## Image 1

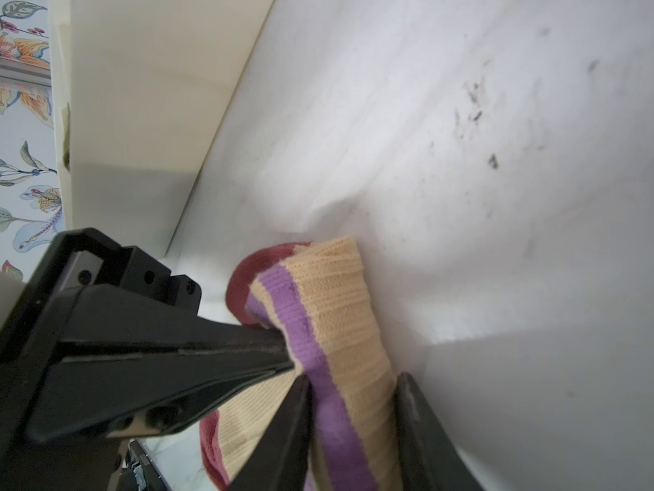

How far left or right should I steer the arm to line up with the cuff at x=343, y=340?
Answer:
left 0.2 cm
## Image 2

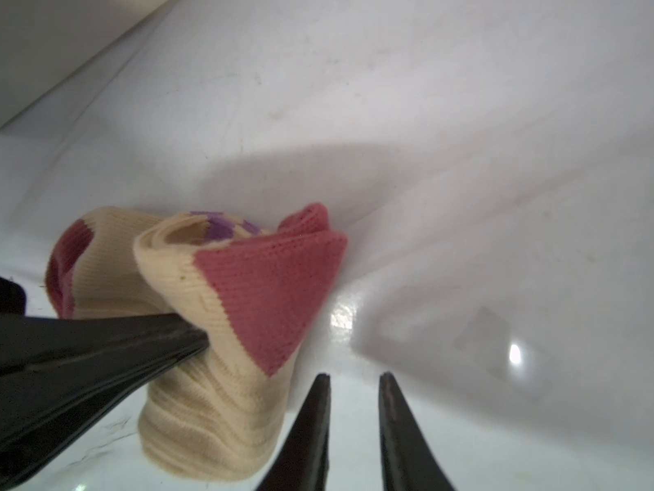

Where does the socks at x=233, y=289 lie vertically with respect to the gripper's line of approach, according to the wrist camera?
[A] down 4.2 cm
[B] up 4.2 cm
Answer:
B
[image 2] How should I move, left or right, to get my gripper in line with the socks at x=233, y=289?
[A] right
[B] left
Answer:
B
